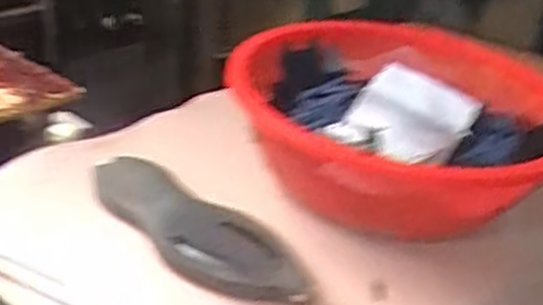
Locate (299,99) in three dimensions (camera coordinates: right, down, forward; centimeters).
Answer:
(3.7, -7.1, 99.3)

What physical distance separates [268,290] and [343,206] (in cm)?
12.5

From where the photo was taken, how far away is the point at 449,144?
2.656 ft

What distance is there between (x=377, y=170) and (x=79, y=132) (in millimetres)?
500

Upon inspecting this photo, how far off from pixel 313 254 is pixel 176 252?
0.475 ft

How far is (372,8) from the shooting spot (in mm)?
2060

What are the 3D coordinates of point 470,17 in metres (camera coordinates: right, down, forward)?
(0.622, -0.426, 2.381)

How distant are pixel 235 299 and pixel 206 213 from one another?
0.392 feet

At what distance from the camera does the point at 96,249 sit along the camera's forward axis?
80.7 cm

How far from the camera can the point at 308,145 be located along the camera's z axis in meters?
0.76

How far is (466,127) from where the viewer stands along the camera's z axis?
817mm

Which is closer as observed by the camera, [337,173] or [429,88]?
[337,173]

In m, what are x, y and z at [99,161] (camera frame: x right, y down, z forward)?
(-0.220, 0.012, 0.920)

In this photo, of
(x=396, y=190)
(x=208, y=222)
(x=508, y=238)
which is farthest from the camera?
(x=508, y=238)

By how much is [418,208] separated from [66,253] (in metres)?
0.39

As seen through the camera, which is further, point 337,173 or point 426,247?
point 426,247

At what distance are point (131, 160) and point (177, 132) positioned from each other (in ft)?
0.49

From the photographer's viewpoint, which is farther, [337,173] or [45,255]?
[45,255]

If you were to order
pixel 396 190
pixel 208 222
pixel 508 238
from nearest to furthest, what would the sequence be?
pixel 396 190, pixel 208 222, pixel 508 238

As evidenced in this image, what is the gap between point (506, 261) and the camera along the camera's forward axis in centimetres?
87.1

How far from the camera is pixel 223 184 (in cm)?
96.8

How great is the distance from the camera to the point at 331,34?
3.288 ft

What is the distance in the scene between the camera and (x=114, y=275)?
0.77 m
